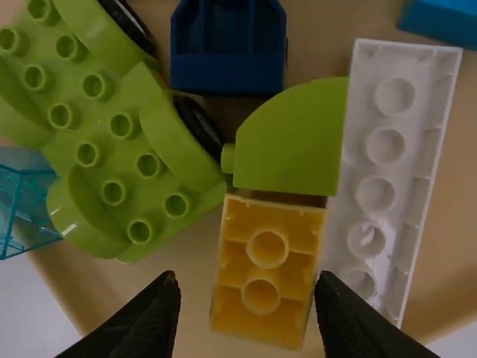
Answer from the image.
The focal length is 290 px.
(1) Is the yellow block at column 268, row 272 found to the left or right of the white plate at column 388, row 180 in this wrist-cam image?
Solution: left
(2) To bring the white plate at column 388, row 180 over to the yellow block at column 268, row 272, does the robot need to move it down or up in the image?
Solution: down
